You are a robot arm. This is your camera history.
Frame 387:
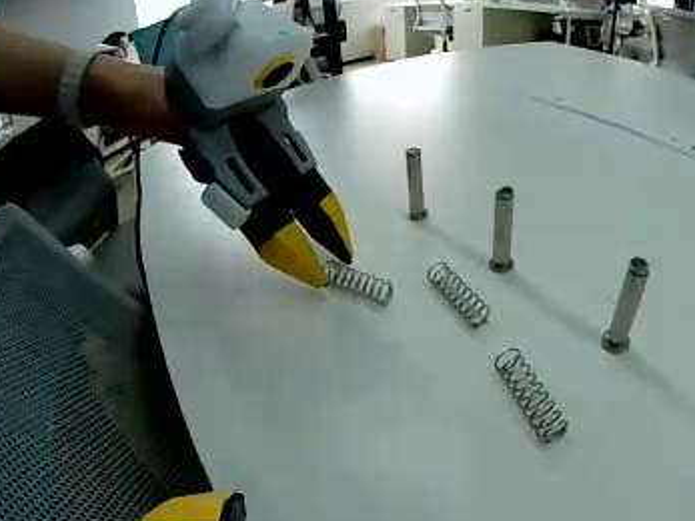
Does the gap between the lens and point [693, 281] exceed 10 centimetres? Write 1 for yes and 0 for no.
1

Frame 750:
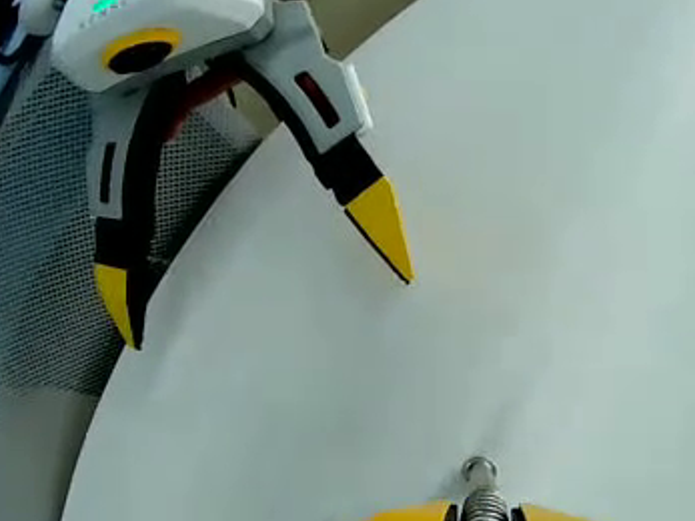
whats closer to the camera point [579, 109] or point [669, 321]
Point [669, 321].

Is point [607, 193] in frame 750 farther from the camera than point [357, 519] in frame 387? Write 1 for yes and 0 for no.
1

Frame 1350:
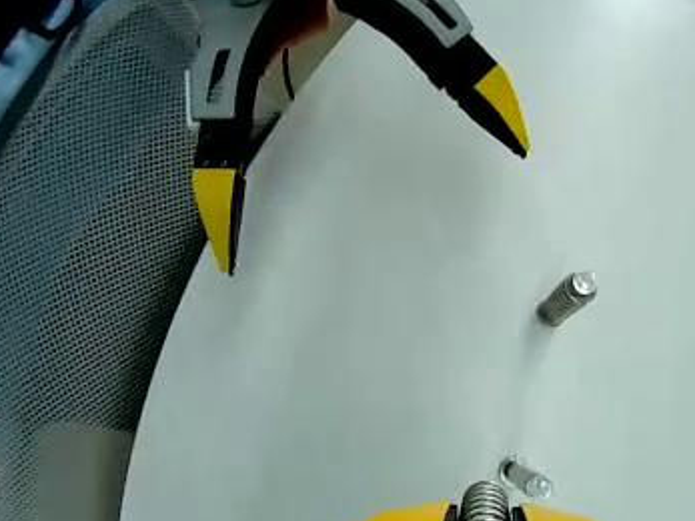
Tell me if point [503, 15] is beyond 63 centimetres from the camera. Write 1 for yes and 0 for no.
0

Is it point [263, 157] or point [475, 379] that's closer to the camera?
Point [475, 379].

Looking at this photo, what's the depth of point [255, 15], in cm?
16.7 centimetres.

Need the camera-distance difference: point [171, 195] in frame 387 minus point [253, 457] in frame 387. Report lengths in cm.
29.3 centimetres.

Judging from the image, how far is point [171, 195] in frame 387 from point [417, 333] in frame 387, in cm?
38.2 centimetres.

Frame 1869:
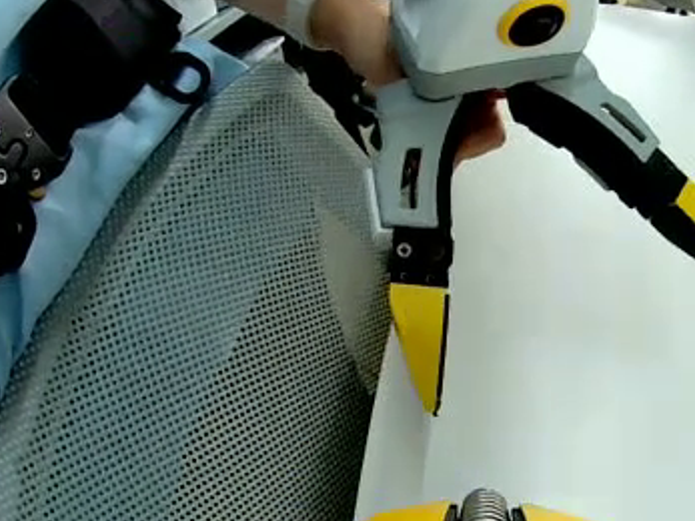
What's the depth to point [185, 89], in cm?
21.1 centimetres.

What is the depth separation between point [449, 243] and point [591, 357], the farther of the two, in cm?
4.1 centimetres.

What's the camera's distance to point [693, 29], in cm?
43.5 centimetres.

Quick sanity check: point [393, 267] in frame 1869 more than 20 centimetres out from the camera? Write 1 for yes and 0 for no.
0

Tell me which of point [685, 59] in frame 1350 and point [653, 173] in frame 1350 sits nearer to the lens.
Point [653, 173] in frame 1350.

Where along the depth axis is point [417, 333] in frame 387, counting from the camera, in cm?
24.0 centimetres.

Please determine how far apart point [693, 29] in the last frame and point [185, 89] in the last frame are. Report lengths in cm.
70.8 centimetres.

